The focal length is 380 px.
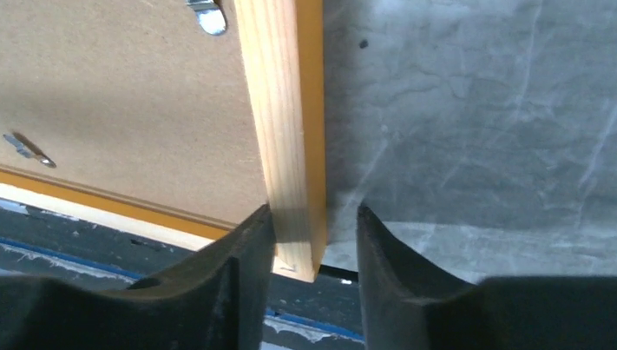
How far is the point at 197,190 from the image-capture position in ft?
0.529

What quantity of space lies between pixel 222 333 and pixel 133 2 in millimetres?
93

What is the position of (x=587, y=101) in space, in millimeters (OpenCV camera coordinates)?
(71, -19, 90)

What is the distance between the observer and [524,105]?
0.318ft

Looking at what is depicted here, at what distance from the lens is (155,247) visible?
24.1 centimetres

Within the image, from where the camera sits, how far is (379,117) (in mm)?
116

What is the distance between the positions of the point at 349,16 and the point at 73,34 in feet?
0.300

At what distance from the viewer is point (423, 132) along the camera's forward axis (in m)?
0.114

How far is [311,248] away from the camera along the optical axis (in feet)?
0.469

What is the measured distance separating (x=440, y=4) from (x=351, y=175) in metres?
0.067

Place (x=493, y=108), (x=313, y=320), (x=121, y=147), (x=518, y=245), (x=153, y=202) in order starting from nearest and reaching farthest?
(x=493, y=108), (x=518, y=245), (x=121, y=147), (x=153, y=202), (x=313, y=320)

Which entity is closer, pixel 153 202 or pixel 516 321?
pixel 516 321

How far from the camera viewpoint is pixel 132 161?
0.534 ft

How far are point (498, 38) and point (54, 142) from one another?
7.08 inches

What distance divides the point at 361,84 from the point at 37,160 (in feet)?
0.541

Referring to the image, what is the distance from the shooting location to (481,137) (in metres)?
0.109

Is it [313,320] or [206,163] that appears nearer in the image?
[206,163]

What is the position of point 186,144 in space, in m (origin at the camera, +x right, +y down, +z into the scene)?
(-0.046, -0.011, 0.144)

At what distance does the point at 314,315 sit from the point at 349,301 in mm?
39

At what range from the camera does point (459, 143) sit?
4.43 inches

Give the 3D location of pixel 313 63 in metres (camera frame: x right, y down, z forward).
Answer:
(0.002, -0.030, 0.101)

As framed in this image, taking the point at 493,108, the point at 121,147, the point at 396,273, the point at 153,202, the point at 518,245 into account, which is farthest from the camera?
the point at 153,202

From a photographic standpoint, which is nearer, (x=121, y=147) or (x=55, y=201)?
(x=121, y=147)
